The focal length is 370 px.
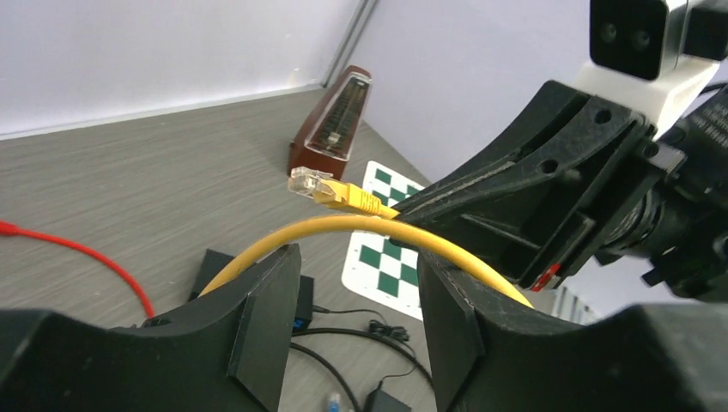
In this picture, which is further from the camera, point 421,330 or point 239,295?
point 421,330

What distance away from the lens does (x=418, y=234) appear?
12.1cm

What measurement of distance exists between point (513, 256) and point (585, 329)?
0.551ft

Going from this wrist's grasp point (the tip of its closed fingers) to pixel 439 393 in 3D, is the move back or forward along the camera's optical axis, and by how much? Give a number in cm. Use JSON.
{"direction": "back", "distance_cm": 4.5}

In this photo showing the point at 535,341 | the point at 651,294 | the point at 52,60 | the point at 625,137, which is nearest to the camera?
the point at 535,341

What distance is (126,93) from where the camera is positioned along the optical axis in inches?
21.45

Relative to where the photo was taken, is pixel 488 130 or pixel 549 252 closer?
pixel 549 252

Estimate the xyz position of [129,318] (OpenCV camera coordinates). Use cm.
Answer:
(-24.2, 11.5, 37.9)

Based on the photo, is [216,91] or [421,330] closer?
[421,330]

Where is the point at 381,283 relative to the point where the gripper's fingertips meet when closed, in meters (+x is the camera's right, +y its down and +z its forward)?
(0.031, 0.101, 0.426)

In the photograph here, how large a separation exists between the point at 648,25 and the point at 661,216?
116 mm

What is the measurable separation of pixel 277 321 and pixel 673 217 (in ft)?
0.817

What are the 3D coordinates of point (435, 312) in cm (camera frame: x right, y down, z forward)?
(2.1, 3.1, 10.9)

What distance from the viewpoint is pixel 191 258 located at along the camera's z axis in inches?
17.89

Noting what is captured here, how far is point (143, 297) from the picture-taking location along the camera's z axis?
395 mm

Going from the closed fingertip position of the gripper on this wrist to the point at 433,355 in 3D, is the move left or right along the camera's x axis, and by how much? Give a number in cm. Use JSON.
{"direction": "right", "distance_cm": 2.5}

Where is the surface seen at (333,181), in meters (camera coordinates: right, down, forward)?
(-0.012, -0.010, 0.143)

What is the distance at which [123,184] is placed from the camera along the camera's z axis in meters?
0.478

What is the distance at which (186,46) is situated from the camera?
1.862ft

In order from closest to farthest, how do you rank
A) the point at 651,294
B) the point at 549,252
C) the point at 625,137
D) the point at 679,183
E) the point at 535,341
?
the point at 535,341 → the point at 625,137 → the point at 549,252 → the point at 679,183 → the point at 651,294

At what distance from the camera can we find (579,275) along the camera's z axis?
0.805m

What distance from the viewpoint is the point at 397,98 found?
0.870m

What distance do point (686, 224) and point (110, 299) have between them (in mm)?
501

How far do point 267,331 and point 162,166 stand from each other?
0.508 m

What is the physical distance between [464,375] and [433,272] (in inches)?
1.50

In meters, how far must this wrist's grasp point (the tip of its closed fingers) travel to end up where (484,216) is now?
0.075

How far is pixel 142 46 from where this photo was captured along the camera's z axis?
512mm
